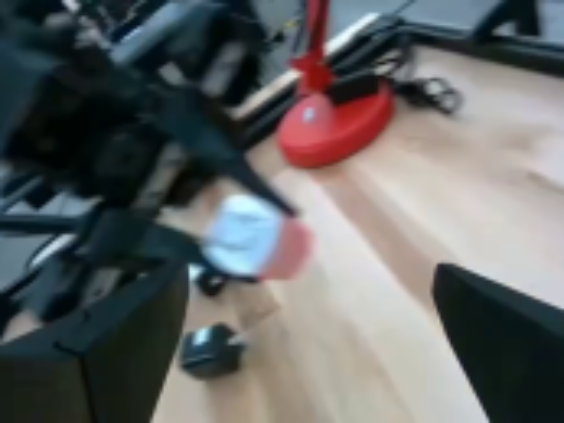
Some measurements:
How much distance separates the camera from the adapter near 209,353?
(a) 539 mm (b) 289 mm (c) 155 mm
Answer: b
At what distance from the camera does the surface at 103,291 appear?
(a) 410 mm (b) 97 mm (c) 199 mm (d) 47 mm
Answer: c
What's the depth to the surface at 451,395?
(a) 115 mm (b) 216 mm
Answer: b
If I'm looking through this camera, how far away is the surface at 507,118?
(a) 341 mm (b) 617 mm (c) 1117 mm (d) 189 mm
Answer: a
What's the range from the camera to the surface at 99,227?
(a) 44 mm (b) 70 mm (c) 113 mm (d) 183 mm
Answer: d
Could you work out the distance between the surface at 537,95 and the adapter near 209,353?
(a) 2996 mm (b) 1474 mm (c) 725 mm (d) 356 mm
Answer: d
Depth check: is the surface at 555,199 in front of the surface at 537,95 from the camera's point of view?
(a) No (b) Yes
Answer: b
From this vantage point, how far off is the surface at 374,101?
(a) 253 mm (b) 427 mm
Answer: b
